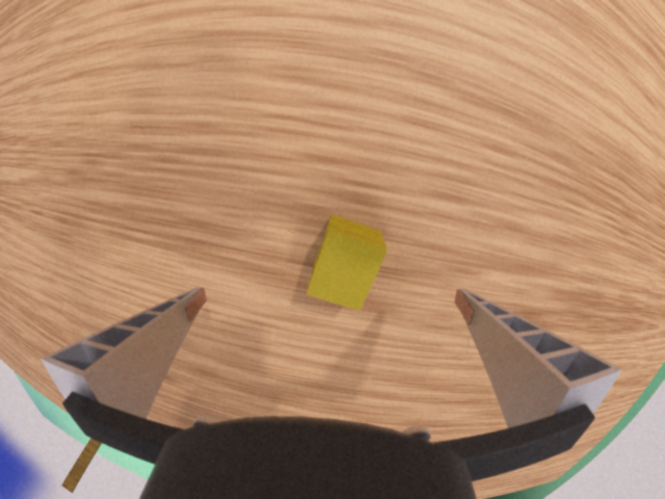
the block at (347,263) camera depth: 141 mm
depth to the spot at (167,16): 117 mm
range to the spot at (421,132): 142 mm
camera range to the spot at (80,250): 182 mm
